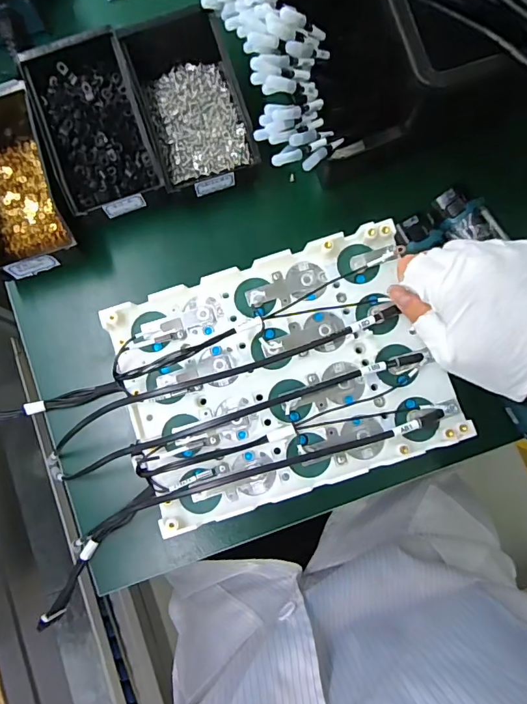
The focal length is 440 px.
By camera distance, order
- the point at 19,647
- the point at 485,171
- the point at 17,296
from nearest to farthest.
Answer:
the point at 19,647 → the point at 17,296 → the point at 485,171

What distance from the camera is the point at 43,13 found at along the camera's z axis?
566mm

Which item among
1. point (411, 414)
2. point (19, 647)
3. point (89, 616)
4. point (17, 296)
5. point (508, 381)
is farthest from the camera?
point (89, 616)

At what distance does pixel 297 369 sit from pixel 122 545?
27.9 cm

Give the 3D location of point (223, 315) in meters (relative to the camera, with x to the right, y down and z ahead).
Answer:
(-0.031, -0.028, 0.345)

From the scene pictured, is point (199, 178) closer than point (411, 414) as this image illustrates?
No

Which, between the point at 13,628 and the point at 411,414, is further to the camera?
the point at 13,628

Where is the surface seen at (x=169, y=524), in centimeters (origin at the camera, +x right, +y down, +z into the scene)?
(-6.6, 12.1, 29.9)

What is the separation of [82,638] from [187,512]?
0.650 m

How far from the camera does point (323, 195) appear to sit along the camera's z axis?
53.5 centimetres

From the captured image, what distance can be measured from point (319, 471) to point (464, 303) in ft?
0.492

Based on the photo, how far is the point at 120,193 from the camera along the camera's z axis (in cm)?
48.8

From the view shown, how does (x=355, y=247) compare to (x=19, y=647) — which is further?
(x=19, y=647)

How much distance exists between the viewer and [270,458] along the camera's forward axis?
322 millimetres

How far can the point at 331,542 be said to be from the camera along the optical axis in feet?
1.655

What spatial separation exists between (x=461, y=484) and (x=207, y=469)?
1097 mm

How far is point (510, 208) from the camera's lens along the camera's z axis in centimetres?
56.9

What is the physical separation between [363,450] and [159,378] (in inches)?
6.37

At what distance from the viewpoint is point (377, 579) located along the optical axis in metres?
0.412

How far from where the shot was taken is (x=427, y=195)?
1.658 ft

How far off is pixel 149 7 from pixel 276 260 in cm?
46.8

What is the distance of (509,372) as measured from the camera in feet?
0.947

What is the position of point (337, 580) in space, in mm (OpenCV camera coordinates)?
(71, 217, 407)
